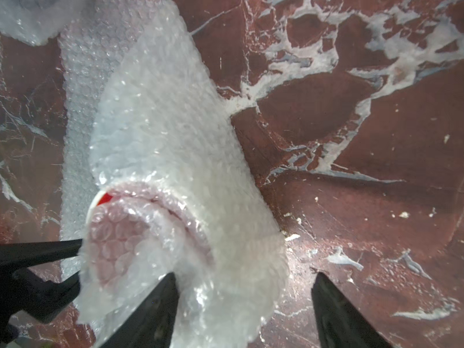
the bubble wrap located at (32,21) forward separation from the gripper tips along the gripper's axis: 122 millimetres.
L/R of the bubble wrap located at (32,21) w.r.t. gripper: Left.
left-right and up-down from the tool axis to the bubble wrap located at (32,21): 168 millimetres left and 118 millimetres up.
